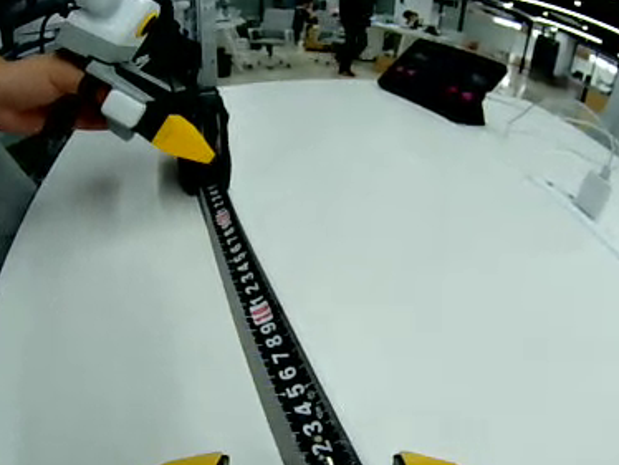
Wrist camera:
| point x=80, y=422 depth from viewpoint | 0.131 m. |
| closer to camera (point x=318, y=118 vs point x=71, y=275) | Point x=71, y=275. |
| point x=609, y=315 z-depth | 0.196 m. |
